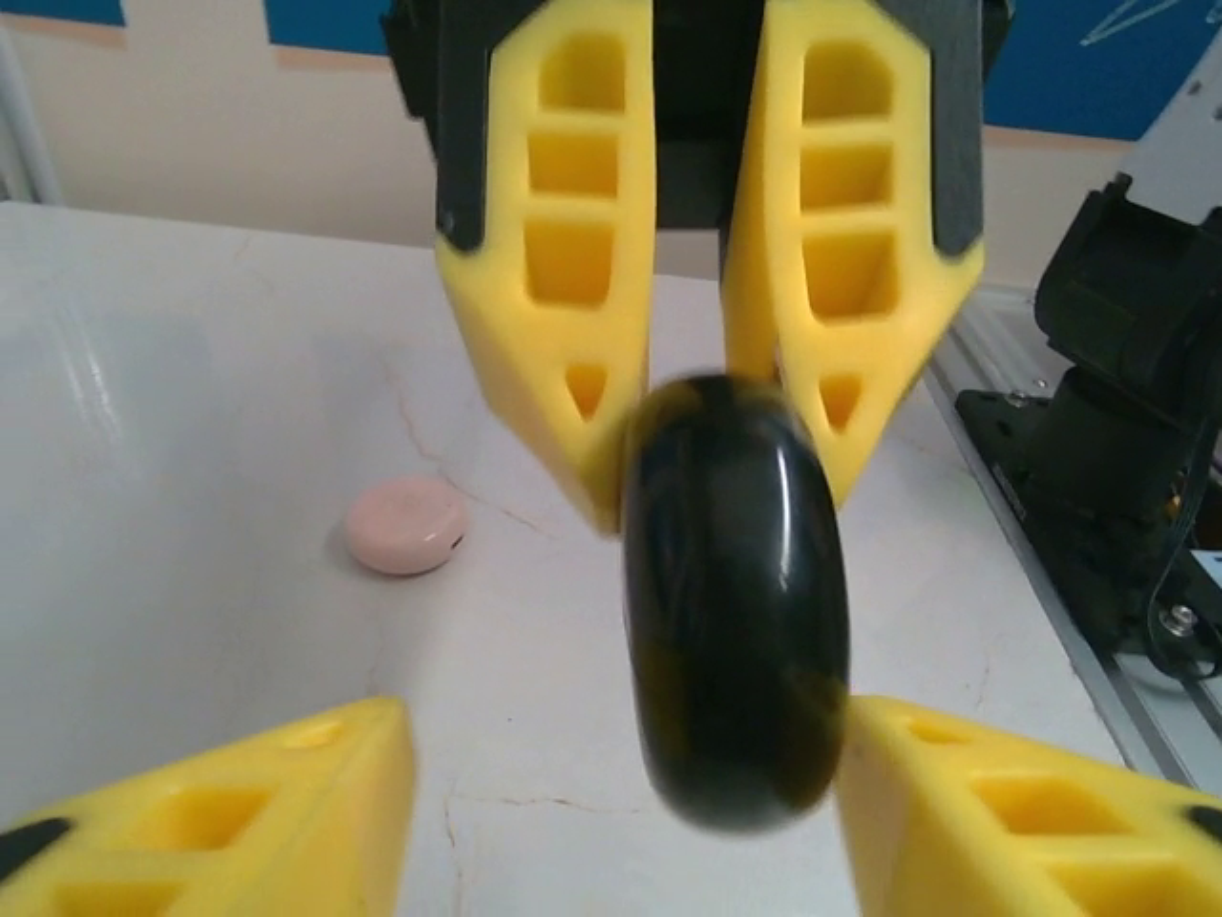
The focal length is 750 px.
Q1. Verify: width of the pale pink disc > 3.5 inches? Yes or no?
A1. No

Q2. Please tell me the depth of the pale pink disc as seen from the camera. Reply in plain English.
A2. The distance from the camera to the pale pink disc is 11.9 inches.

